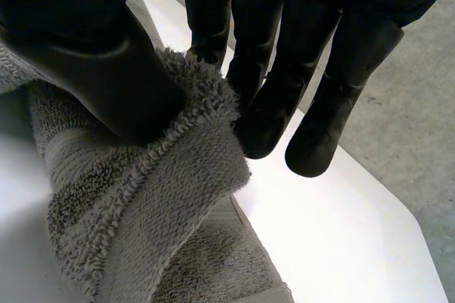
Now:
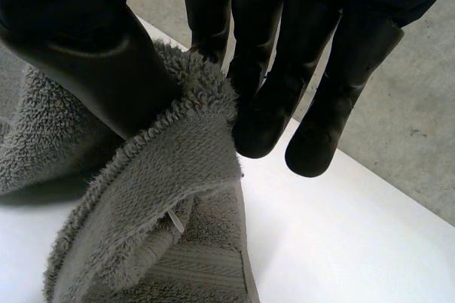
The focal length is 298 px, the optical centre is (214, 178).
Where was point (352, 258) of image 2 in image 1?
[297, 204]
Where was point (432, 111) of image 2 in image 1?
[390, 80]
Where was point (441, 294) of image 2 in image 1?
[371, 244]
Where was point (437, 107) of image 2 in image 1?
[395, 76]
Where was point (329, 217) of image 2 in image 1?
[281, 166]
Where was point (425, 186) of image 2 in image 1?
[373, 153]
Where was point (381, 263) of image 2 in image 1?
[323, 212]
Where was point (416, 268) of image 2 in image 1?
[354, 221]
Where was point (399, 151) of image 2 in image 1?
[355, 117]
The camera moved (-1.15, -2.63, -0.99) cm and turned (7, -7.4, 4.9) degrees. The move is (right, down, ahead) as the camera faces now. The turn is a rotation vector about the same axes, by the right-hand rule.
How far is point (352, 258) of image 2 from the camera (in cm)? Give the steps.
Same point in image 1: (297, 204)
Lens distortion: small
Corrected for the turn = (297, 204) rotated by (-7, 7.4, -4.9) degrees = (346, 234)
Shift in y = 234 - 258 = -24 px
Pixels from centre = 234 - 178 = 56 px
Depth = (focal length * move down - pixels from centre * move ahead) / shift = (298 * (-2.63) - 56 * (-0.99)) / (-24) = (-783.74 - (-55.44)) / (-24) = -728.3 / (-24) = 30.3 cm
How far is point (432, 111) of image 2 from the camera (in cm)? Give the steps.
Same point in image 1: (390, 80)
Lens distortion: small
Corrected for the turn = (390, 80) rotated by (-7, 7.4, -4.9) degrees = (430, 95)
Shift in y = 95 - 111 = -16 px
Pixels from centre = 95 - 178 = -83 px
Depth = (focal length * move down - pixels from centre * move ahead) / shift = (298 * (-2.63) - (-83) * (-0.99)) / (-16) = (-783.74 - 82.17) / (-16) = -865.91 / (-16) = 54.1 cm
